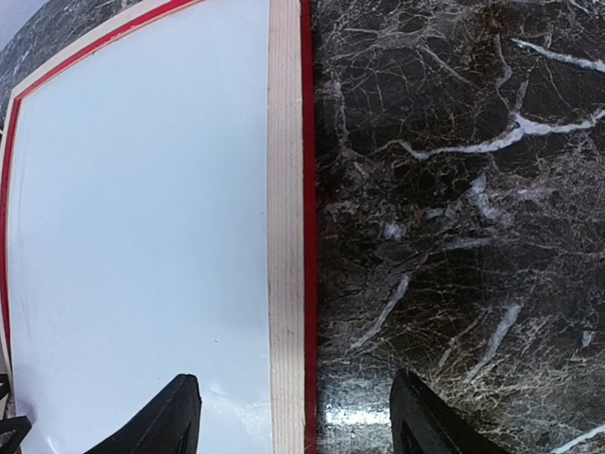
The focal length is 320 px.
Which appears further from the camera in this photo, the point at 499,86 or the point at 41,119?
the point at 41,119

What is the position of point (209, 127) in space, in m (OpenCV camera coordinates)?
(-0.045, -0.053, 0.163)

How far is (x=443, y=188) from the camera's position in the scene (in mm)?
129

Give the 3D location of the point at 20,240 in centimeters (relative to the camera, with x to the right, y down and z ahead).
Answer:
(-27.4, 1.3, 24.4)

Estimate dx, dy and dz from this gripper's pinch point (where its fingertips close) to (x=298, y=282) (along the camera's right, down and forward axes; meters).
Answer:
(0.001, -0.030, 0.034)

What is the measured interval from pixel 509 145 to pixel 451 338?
89 millimetres

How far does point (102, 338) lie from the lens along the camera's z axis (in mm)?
187

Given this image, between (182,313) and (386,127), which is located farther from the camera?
(182,313)

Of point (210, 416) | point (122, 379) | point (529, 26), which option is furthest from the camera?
point (122, 379)

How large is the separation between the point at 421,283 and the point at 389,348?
3.2cm

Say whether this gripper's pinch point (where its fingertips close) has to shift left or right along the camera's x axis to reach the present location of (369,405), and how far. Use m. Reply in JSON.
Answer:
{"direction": "right", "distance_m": 0.035}

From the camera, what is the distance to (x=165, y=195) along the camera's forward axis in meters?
0.174

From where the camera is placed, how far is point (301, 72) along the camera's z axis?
13.1 cm

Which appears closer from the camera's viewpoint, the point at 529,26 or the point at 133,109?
the point at 529,26

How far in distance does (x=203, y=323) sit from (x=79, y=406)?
0.549 ft

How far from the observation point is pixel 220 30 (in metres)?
0.162

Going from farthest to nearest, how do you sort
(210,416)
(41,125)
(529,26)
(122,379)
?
1. (41,125)
2. (122,379)
3. (210,416)
4. (529,26)

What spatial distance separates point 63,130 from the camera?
0.216 m

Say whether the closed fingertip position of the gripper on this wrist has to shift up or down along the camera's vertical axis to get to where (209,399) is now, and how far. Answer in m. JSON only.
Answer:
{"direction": "down", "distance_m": 0.043}

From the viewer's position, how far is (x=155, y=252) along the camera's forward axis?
176 millimetres

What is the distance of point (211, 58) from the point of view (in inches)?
6.45

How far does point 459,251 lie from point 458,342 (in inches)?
1.60

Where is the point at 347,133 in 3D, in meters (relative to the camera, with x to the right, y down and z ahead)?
(0.025, -0.043, 0.143)

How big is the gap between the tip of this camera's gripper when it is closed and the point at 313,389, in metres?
0.051

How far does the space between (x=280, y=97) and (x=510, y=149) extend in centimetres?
10.5

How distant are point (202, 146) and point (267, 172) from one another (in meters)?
0.052

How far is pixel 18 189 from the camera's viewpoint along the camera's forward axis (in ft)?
0.818
